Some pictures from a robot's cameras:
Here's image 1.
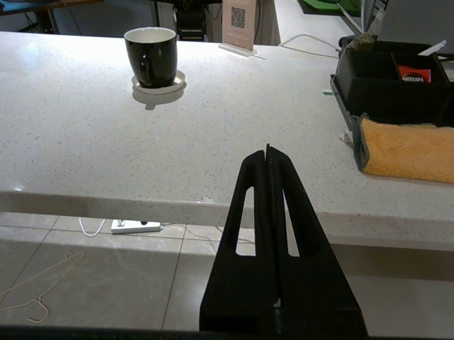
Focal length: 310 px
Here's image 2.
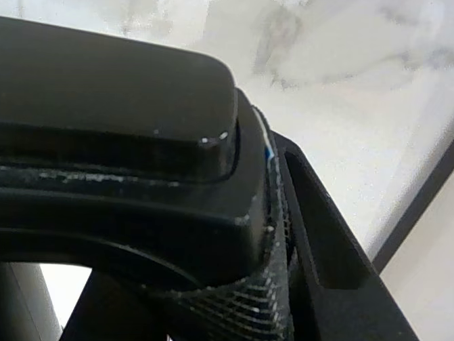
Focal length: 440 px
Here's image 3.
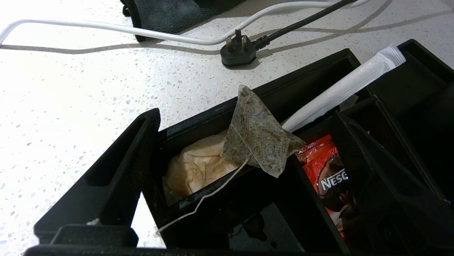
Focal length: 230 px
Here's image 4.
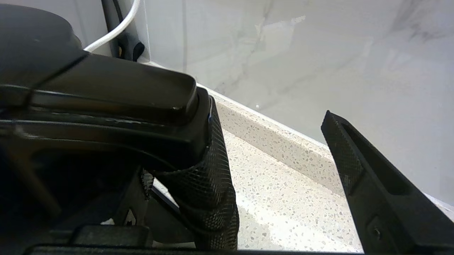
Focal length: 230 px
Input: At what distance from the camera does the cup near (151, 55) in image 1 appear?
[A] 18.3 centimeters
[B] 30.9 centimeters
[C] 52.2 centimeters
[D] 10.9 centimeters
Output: C
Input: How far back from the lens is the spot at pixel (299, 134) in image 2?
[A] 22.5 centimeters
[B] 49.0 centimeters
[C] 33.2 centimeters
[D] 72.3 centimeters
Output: C
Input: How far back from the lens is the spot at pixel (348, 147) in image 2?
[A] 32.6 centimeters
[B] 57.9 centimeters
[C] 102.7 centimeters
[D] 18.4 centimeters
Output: A
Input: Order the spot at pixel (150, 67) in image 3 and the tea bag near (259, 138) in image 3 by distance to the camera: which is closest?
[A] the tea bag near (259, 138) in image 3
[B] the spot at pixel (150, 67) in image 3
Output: A
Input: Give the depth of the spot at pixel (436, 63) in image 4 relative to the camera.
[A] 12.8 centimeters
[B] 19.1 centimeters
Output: B
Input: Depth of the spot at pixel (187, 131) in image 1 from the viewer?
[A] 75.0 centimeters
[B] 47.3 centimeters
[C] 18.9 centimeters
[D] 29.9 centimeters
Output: B
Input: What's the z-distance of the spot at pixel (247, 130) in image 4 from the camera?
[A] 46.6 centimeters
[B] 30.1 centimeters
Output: B
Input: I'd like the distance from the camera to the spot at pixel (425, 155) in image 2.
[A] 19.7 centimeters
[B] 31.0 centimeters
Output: B
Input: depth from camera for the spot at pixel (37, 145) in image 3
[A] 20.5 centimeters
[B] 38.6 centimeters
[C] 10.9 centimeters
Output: A
